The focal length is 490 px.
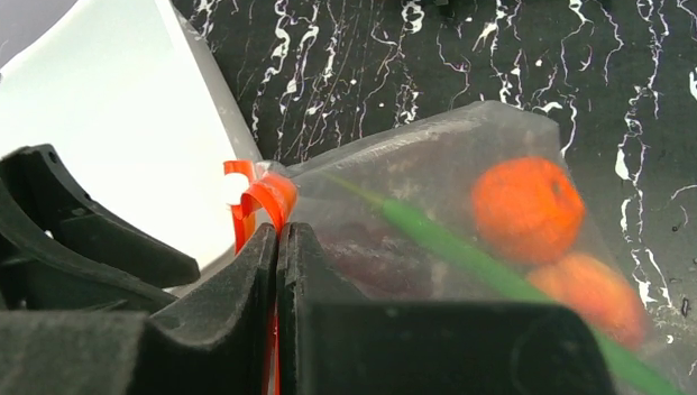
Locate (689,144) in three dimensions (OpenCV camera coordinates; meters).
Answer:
(0.263, -0.042, 0.396)

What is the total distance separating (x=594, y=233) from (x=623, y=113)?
10.7 cm

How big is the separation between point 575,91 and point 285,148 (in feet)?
0.958

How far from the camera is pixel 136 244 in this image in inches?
10.90

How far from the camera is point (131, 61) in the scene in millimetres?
635

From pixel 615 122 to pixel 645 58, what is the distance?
0.208ft

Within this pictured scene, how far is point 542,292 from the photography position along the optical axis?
0.376 metres

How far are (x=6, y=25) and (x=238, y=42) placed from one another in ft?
1.236

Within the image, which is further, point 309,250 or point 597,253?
point 597,253

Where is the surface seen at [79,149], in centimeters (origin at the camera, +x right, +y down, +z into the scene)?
(-37.4, -6.6, 64.1)

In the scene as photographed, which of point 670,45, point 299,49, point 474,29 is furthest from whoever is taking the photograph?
point 299,49

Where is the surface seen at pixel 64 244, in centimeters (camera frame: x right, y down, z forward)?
(-16.3, 2.7, 26.6)

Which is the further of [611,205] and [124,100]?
[124,100]

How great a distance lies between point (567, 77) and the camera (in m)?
0.448

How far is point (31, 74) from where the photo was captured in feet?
1.901

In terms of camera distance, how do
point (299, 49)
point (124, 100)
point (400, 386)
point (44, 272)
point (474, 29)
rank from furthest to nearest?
point (124, 100) > point (299, 49) > point (474, 29) > point (44, 272) > point (400, 386)

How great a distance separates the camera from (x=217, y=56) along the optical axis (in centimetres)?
63.7

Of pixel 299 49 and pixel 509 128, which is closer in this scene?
pixel 509 128

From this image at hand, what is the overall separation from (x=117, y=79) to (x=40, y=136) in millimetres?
126

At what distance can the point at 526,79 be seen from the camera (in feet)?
1.518

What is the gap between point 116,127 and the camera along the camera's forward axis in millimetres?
656

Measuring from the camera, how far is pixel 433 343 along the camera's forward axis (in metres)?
0.033

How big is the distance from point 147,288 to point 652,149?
0.389m
